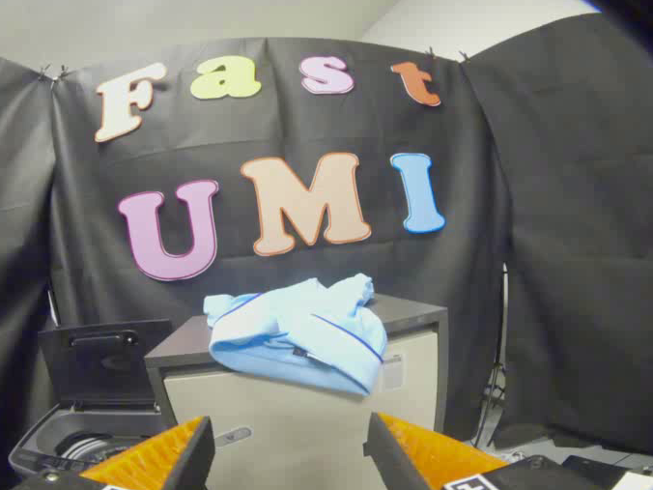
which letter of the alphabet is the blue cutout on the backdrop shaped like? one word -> I
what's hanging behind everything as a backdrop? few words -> black fabric curtain
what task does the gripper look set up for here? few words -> picking up the crumpled cloth
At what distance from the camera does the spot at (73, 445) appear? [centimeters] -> Around 38.7 centimetres.
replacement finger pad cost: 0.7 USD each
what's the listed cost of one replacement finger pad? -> One replacement finger pad costs 0.7 USD.
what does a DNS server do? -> It translates domain names into IP addresses.
